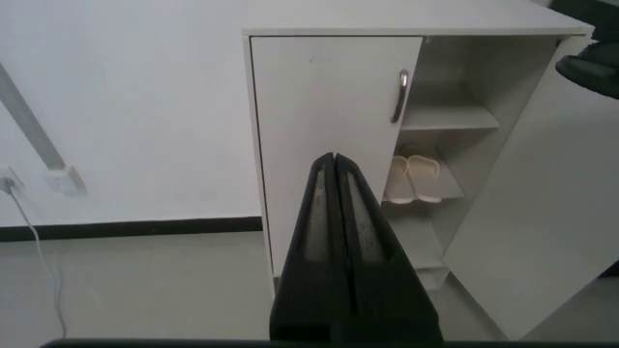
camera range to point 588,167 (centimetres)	50.4
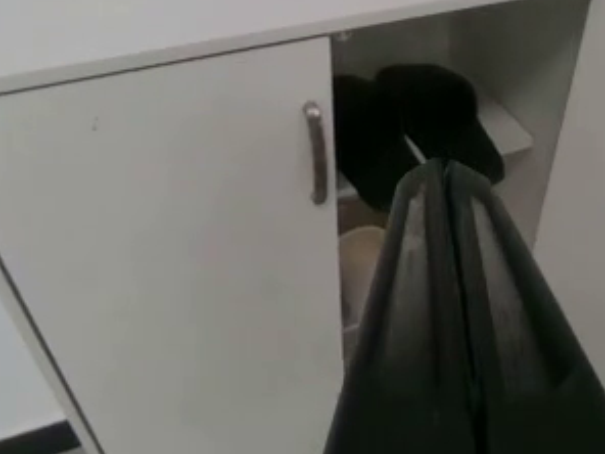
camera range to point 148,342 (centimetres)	54.5
